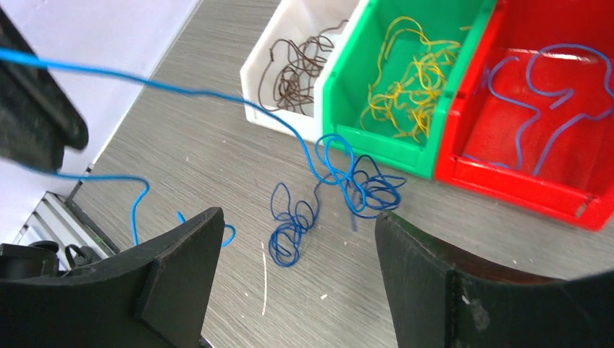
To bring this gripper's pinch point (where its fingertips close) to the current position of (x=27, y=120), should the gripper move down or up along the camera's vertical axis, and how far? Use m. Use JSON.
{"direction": "up", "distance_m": 0.033}

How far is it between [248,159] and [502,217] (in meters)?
0.30

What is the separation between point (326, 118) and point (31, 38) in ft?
1.81

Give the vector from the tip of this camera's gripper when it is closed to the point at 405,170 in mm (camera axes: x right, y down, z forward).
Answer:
(100, -25, 147)

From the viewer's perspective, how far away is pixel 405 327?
10.5 centimetres

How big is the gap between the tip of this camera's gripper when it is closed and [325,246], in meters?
0.20

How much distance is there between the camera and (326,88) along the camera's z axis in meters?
0.31

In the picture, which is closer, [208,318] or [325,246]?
[325,246]

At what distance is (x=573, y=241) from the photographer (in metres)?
0.25

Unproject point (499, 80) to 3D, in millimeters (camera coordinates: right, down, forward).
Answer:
(198, -99, 313)

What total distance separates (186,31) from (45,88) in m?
0.62

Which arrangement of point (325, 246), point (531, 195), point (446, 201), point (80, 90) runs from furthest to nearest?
point (80, 90) → point (325, 246) → point (446, 201) → point (531, 195)

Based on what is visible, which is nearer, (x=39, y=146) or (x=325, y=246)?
(x=39, y=146)

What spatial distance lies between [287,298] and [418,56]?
0.31m

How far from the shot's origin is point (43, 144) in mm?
88

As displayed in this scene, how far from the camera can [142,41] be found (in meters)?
0.66

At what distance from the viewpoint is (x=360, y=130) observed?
31.4 centimetres

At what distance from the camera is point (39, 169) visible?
0.09m

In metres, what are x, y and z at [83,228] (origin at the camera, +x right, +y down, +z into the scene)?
(-0.374, 0.085, 0.528)

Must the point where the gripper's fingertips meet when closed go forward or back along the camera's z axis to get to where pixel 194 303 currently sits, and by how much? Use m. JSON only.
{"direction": "back", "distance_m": 0.038}

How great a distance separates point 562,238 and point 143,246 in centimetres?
30.4

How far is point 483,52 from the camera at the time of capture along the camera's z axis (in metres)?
0.26

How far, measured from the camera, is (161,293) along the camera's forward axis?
0.09 meters

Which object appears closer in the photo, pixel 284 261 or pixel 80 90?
pixel 284 261

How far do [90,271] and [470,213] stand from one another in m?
0.30

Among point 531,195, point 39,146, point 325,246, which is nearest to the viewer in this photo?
point 39,146

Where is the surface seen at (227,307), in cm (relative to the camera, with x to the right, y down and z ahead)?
(-8.7, 14.9, 35.8)
